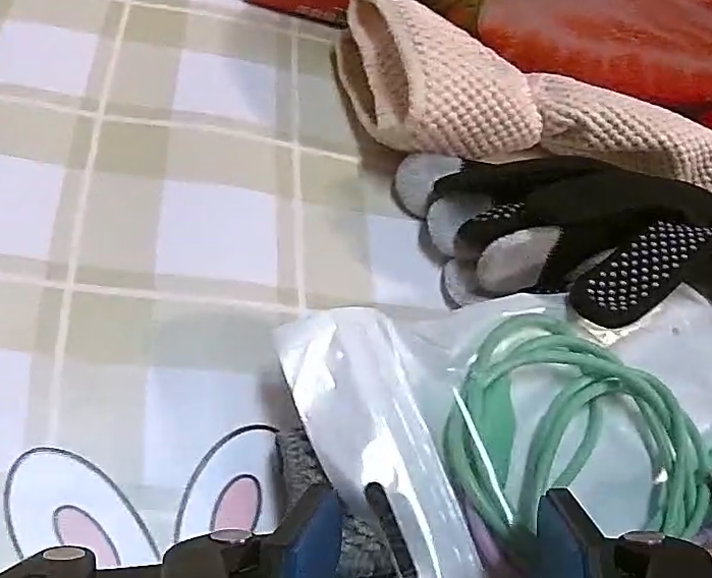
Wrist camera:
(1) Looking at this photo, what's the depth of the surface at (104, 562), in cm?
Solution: 16.0 centimeters
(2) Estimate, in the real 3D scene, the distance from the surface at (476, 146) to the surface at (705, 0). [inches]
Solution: 5.0 inches
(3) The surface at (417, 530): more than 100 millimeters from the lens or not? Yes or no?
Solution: yes
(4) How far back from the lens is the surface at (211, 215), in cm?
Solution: 22.5 centimeters
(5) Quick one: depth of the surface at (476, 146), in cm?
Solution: 25.9 centimeters
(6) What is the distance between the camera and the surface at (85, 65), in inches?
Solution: 9.4 inches
